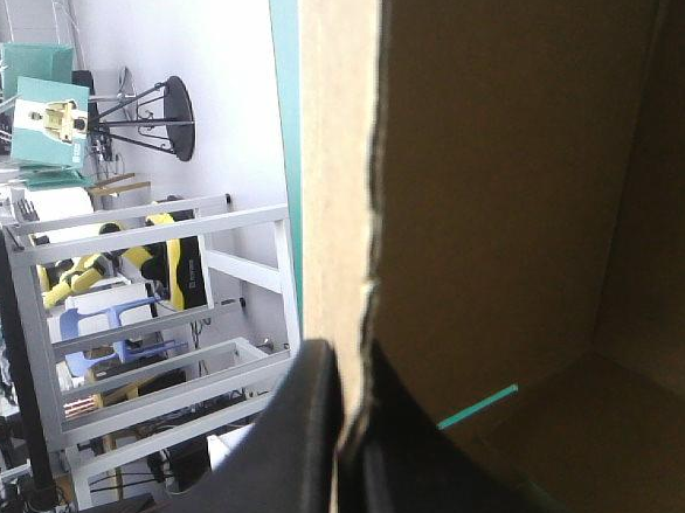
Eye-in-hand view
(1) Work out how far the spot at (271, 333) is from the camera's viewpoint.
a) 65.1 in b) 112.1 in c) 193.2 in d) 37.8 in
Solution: b)
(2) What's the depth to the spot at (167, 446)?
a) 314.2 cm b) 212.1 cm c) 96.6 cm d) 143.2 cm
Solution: b)
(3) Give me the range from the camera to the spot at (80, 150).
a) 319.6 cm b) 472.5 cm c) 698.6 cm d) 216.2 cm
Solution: a)
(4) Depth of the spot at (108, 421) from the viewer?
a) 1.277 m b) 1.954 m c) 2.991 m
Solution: b)
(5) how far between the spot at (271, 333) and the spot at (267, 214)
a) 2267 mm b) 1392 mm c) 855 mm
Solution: c)
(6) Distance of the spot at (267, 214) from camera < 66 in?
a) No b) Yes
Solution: a)
